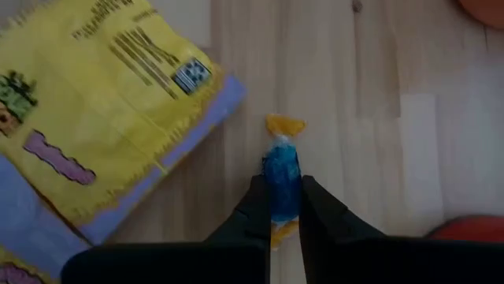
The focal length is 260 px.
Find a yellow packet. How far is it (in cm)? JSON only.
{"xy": [111, 85], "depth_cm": 8.9}
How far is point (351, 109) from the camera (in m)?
0.125
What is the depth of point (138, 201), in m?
0.094
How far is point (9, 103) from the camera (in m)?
0.087
